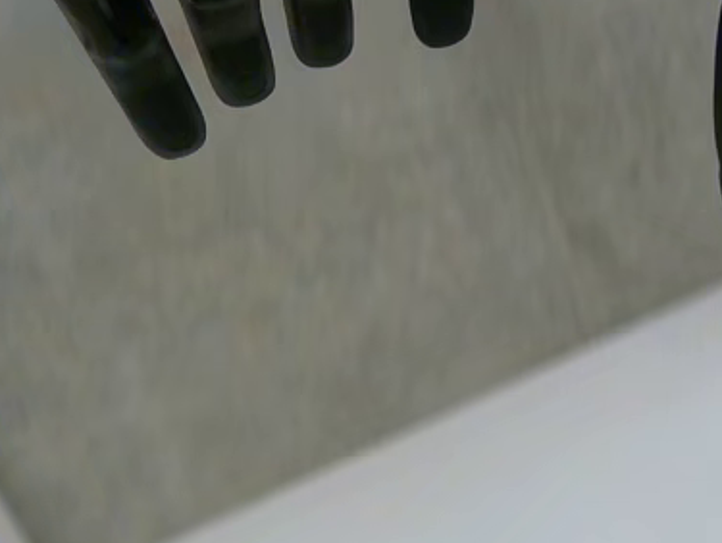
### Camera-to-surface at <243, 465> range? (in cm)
73.2

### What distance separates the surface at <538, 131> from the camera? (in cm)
72.0

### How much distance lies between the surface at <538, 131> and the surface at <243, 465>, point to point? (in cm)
42.6

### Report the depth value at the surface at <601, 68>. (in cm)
71.7

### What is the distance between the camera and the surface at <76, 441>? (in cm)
71.4

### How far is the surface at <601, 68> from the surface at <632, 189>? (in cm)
12.3

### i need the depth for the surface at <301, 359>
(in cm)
72.4

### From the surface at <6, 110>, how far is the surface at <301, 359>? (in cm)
32.2

